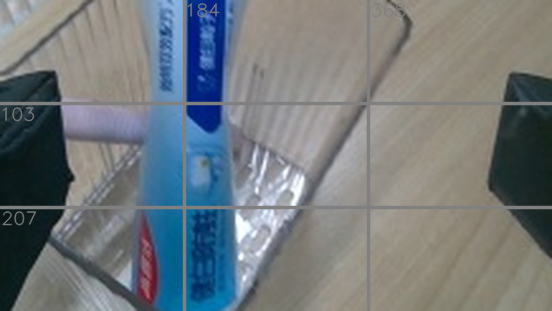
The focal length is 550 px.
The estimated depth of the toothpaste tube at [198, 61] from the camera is 14.4 centimetres.
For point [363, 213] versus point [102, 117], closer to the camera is point [102, 117].
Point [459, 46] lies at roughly 30.1 centimetres from the camera.
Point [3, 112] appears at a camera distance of 8.0 centimetres.
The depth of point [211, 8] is 14.1 centimetres.
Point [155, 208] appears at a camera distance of 16.0 centimetres.
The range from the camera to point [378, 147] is 26.3 centimetres.
